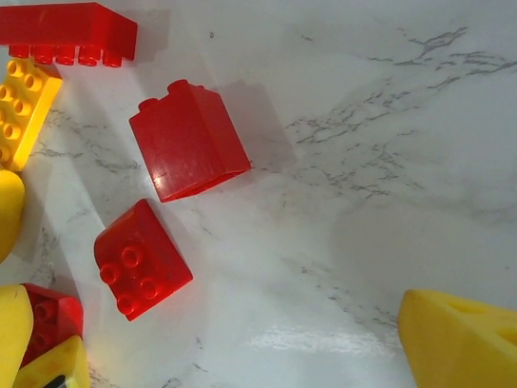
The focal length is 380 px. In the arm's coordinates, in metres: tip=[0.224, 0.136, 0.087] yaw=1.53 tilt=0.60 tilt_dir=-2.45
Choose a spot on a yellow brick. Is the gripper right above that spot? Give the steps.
Yellow brick: pixel (29, 87)
Where the gripper would land: (288, 246)
Offset right in the image ≈ -0.138 m
Offset up in the image ≈ 0.077 m
Image right, in the arm's axes = (cos(yaw), sin(yaw)) = (cos(1.53), sin(1.53)) = (0.041, 0.999)
Image up, in the arm's axes = (-sin(yaw), cos(yaw)) = (-0.999, 0.041)
Move = offset right × image right + offset up × image up = -0.138 × (0.041, 0.999) + 0.077 × (-0.999, 0.041) = (-0.083, -0.135) m
New position = tip + move = (0.224, 0.136) + (-0.083, -0.135) = (0.141, 0.001) m
Distance to move = √((-0.083)² + (-0.135)²) = 0.158 m
Lined up (within 0.02 m)? 0.158 ≥ 0.02, so no
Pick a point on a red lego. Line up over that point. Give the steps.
Red lego: pixel (143, 269)
Where the gripper would land: (288, 246)
Offset right in the image ≈ -0.061 m
Offset up in the image ≈ -0.011 m
Image right, in the arm's axes = (cos(yaw), sin(yaw)) = (cos(1.53), sin(1.53)) = (0.041, 0.999)
Image up, in the arm's axes = (-sin(yaw), cos(yaw)) = (-0.999, 0.041)
Move = offset right × image right + offset up × image up = -0.061 × (0.041, 0.999) + (-0.011) × (-0.999, 0.041) = (0.008, -0.061) m
New position = tip + move = (0.224, 0.136) + (0.008, -0.061) = (0.232, 0.075) m
Distance to move = √(0.008² + (-0.061)²) = 0.062 m
Lined up before the move (within 0.02 m)? 0.062 ≥ 0.02, so no
